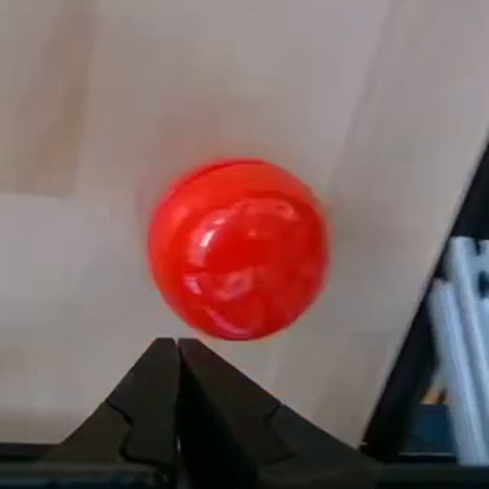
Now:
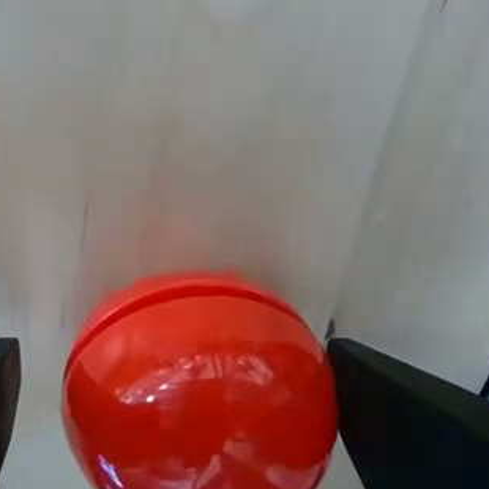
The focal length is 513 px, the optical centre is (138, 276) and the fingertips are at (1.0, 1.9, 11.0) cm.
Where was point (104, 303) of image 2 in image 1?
[172, 185]
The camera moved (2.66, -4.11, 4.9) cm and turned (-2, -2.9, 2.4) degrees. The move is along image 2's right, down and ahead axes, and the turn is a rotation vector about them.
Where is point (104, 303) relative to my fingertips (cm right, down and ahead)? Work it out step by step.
Match in image 1: (172, 185)
Lens distortion: small
Without the rotation = (172, 185) rotated by (2, 2.9, -2.4) degrees = (194, 164)
Parallax in y = 164 - 303 = -139 px
Pixels from centre = 164 - 276 = -112 px
Depth = (focal length * move down - pixels from centre * move ahead) / parallax = (513 * (-4.11) - (-112) * 4.9) / (-139) = (-2108.43 - (-548.8)) / (-139) = -1559.63 / (-139) = 11.2 cm
Right of the camera = (x - centre x) * depth / focal length = (104 - 138) * 11.2 / 513 = -0.7 cm
Down from the camera = (y - centre y) * depth / focal length = (303 - 276) * 11.2 / 513 = 0.6 cm
Offset = (right, down, depth) - fingertips = (-0.7, 0.6, 11.2) - (1.0, 1.9, 11.0) = (-1.7, -1.3, 0.2) cm
Would closing now pinch that exact spot? maybe
